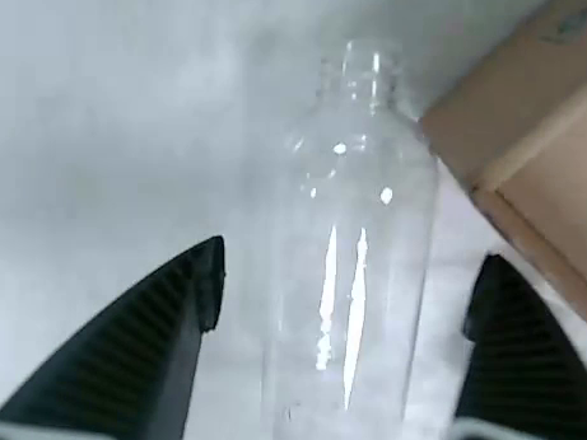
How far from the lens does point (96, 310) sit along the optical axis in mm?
184

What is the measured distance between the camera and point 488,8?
0.15m

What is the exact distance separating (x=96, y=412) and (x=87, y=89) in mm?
99

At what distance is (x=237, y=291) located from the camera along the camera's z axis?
0.18 metres

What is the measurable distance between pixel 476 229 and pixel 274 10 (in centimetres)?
8.5

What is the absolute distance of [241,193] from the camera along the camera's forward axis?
0.549ft

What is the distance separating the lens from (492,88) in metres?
0.13

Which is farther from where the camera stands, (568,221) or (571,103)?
(568,221)

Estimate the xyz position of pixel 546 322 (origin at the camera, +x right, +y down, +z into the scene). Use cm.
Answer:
(4.9, 2.0, 11.3)

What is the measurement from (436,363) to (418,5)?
0.11 metres

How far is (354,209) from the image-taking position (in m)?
0.17

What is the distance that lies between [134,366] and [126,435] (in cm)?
1.6

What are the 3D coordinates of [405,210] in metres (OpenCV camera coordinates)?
(0.033, -0.003, 0.169)

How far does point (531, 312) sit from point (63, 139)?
0.421ft

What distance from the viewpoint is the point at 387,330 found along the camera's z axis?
0.606ft

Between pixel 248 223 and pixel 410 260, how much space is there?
5.0cm

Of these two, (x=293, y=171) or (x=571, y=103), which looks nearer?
(x=571, y=103)

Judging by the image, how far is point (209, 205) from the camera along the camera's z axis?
0.17 m

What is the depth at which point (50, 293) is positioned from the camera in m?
0.18

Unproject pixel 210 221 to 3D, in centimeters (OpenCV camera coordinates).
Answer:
(-2.5, 0.1, 17.1)

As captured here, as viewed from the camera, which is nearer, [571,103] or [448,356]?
[571,103]
